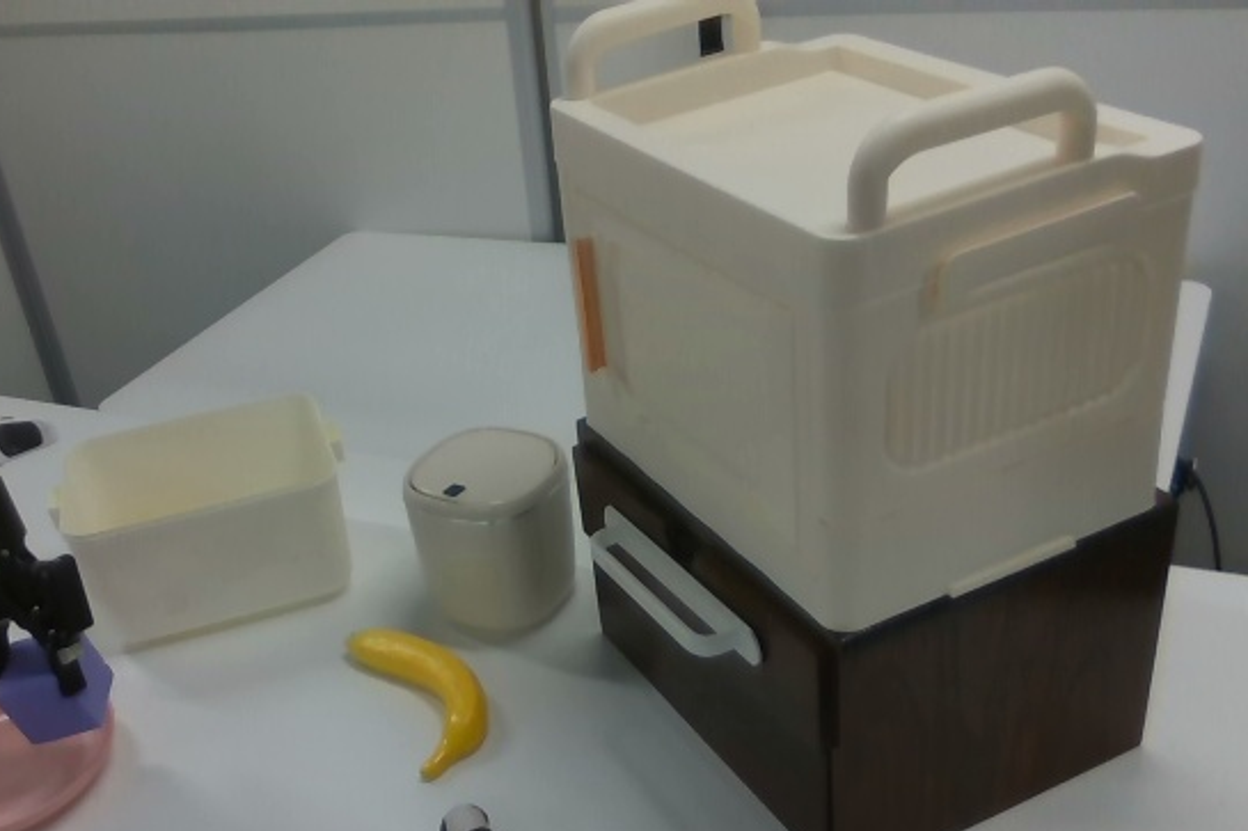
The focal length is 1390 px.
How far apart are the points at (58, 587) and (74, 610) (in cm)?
3.1
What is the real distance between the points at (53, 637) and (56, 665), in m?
0.022
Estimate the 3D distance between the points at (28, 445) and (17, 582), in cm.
10.3
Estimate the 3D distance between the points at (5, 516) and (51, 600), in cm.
7.2
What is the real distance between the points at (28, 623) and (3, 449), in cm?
13.0
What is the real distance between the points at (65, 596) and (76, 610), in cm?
2.1
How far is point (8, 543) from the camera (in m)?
1.030
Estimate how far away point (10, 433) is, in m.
1.025
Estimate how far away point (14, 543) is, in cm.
103.4
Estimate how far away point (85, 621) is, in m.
1.051
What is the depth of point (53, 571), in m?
1.021
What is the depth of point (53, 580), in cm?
102.1
